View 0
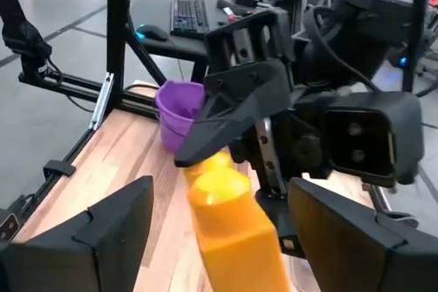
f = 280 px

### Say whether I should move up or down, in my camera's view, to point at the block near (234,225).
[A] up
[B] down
[B]

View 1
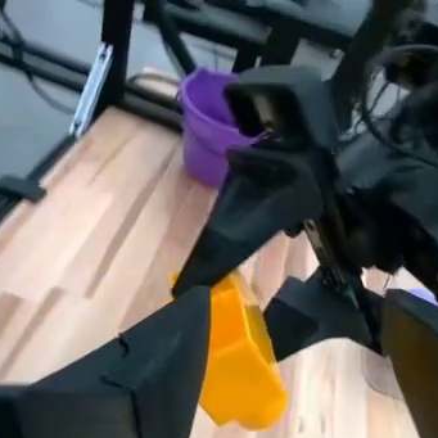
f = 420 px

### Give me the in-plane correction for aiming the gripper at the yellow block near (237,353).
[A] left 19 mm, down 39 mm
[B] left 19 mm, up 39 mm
[A]

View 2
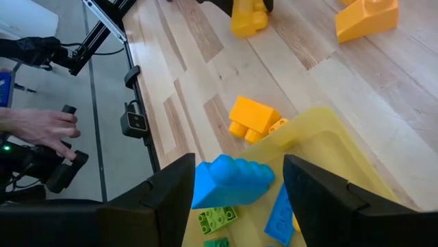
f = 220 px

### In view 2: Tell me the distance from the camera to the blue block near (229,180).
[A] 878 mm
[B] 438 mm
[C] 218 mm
[C]

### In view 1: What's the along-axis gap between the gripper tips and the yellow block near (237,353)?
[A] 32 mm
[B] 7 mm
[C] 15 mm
[A]

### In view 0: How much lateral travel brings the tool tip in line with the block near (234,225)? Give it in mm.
right 4 mm

